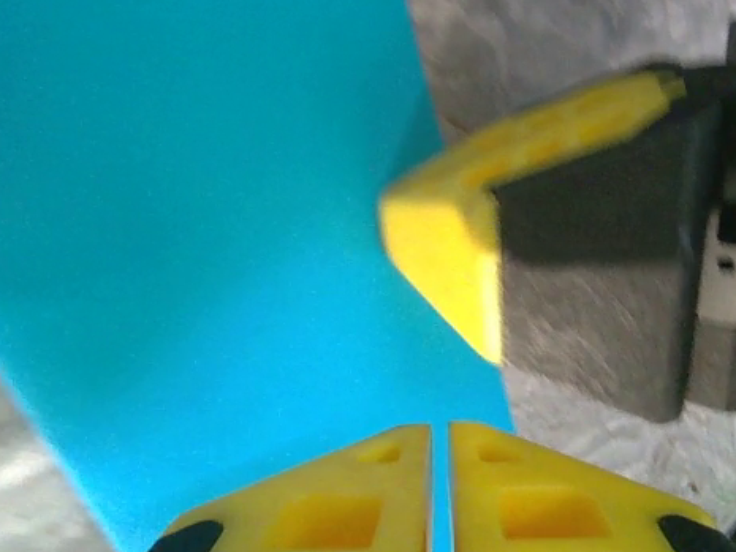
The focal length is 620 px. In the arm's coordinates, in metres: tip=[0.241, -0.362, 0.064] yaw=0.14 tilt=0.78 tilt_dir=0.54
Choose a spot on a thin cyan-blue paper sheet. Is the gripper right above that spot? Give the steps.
Thin cyan-blue paper sheet: at (171, 103)
Going straight down, the gripper lands at: (277, 363)
Offset right in the picture ≈ -0.019 m
Offset up in the picture ≈ 0.053 m
Picture right, in the arm's axes = (cos(yaw), sin(yaw)) = (cos(0.14), sin(0.14)) = (0.990, 0.140)
Picture up, in the arm's axes = (-sin(yaw), cos(yaw)) = (-0.140, 0.990)
Move = offset right × picture right + offset up × picture up = -0.019 × (0.990, 0.140) + 0.053 × (-0.140, 0.990) = (-0.026, 0.050) m
Goal = tip + move = (0.241, -0.362) + (-0.026, 0.050) = (0.215, -0.312) m
Distance to move = √((-0.026)² + 0.050²) = 0.056 m
Lined up (within 0.02 m)? 0.056 ≥ 0.02, so no
